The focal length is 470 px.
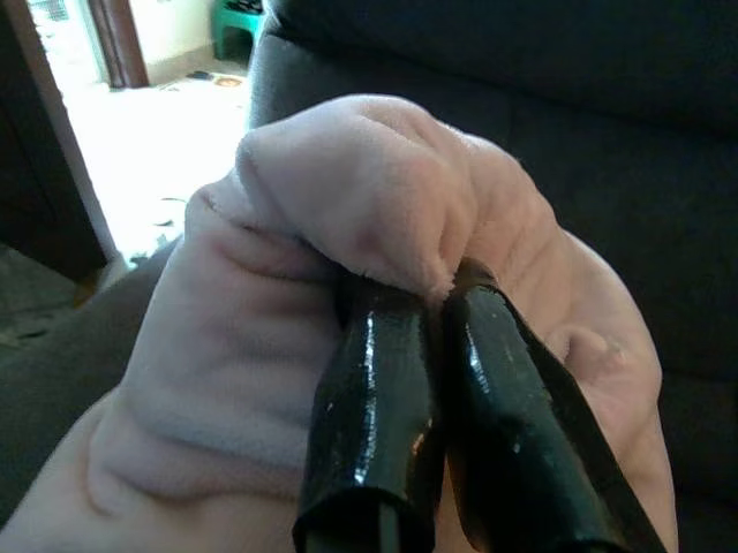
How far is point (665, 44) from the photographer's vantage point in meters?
0.330

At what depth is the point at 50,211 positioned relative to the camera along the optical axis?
969 mm

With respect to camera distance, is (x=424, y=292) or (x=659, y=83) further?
(x=659, y=83)

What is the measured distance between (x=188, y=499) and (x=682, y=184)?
38.3cm

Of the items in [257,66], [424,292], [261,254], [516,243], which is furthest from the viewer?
[257,66]

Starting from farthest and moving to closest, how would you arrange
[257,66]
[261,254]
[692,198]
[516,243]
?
[257,66]
[692,198]
[516,243]
[261,254]

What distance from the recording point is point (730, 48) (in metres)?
0.322

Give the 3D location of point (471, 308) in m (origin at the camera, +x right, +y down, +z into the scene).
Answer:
(0.015, 0.005, 0.069)

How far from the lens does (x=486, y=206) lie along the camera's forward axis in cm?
11.2

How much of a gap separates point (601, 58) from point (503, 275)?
12.56 inches

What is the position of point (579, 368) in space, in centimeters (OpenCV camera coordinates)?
(5.0, 2.3, 10.9)

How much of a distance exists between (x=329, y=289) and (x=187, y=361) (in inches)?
1.24

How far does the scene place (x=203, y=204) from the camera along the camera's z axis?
105 millimetres

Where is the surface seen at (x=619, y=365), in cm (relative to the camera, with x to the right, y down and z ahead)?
(6.0, 2.3, 11.0)

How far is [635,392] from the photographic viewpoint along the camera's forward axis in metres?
0.105

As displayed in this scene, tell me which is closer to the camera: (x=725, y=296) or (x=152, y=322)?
(x=152, y=322)

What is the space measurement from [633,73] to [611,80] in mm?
15

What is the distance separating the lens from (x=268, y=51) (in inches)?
17.72

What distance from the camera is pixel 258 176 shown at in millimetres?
88

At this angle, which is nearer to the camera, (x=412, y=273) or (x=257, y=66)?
(x=412, y=273)

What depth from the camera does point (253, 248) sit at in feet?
0.316

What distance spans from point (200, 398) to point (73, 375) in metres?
0.318

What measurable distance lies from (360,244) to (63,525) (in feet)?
0.248
